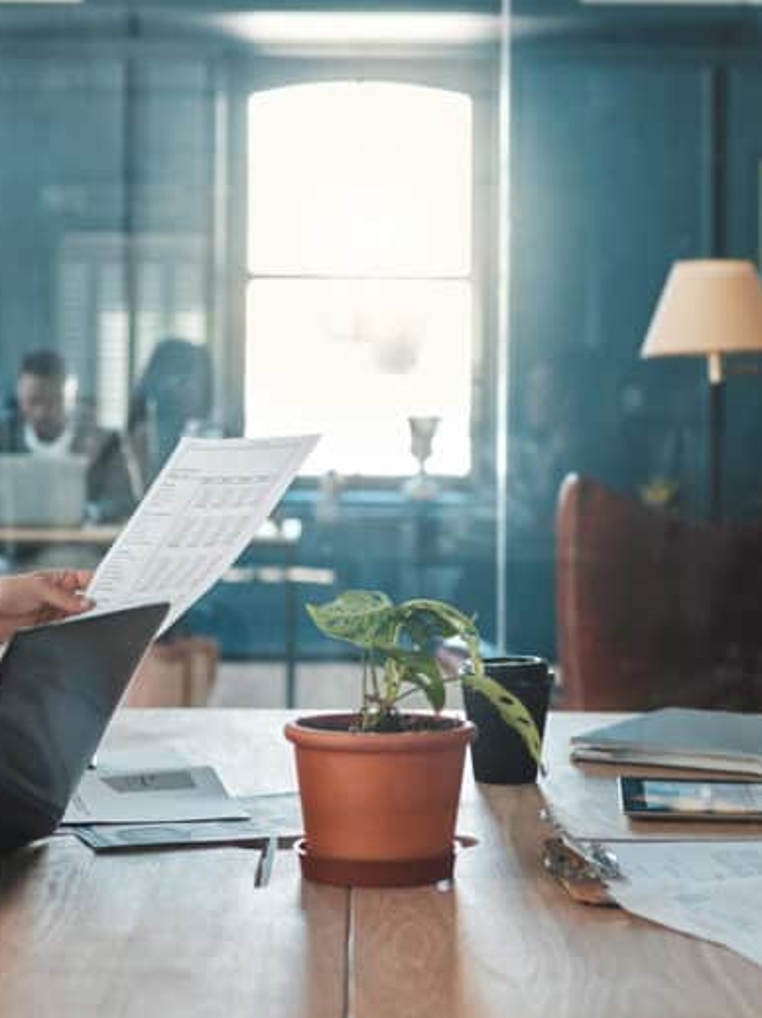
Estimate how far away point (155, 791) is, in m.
1.572
